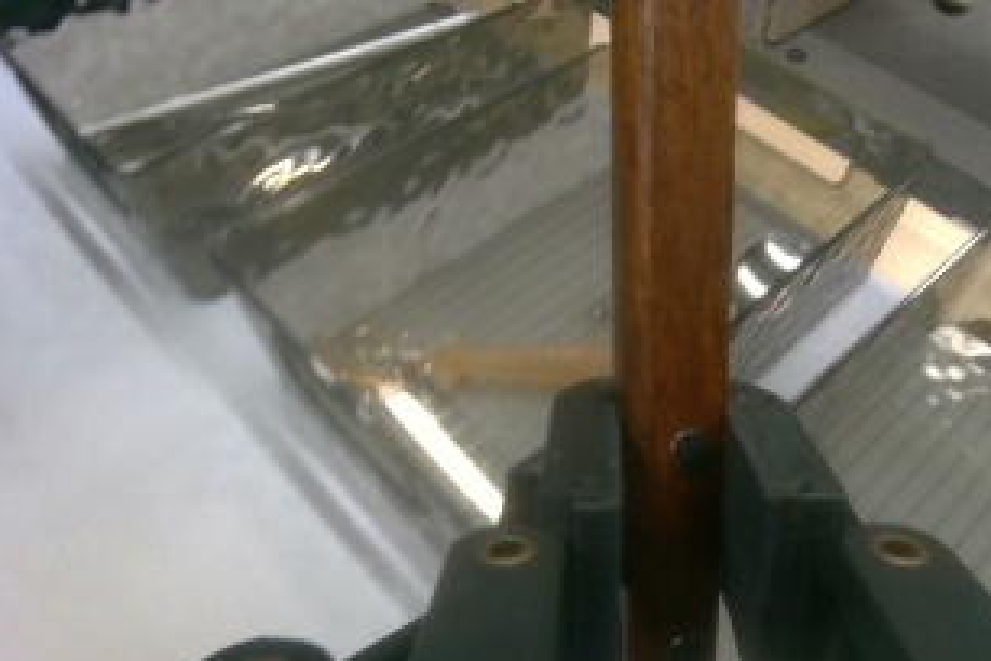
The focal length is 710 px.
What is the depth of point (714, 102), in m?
0.07
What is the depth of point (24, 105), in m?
0.40
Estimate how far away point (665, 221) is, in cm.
7.4
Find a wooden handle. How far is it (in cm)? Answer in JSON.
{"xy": [672, 34], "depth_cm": 7.3}
